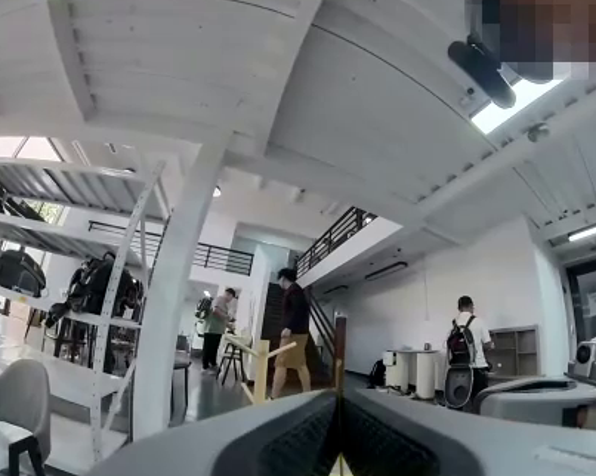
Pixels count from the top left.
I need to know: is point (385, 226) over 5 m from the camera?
Nope
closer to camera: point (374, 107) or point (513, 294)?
Of point (374, 107) and point (513, 294), the shallower in depth is point (374, 107).
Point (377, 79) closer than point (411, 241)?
Yep
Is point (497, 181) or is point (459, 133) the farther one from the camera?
Comparing point (459, 133) and point (497, 181), the more distant object is point (497, 181).
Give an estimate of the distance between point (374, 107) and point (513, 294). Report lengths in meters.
Going straight from point (374, 107) to point (513, 294) covers 3.15 m.
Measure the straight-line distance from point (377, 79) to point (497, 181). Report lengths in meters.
Point (377, 79) and point (497, 181) are 2.02 m apart.
